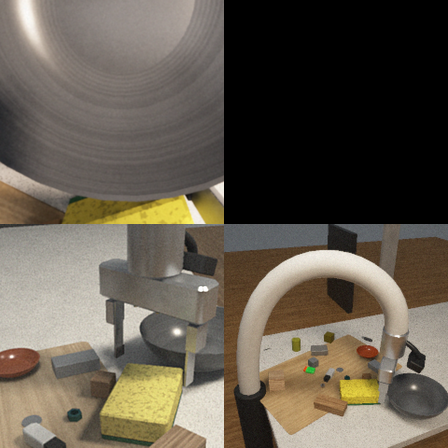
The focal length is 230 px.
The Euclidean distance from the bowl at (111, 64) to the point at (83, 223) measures 9.0 cm.
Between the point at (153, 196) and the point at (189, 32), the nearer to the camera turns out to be the point at (153, 196).
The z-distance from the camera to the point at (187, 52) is 12.9 cm.
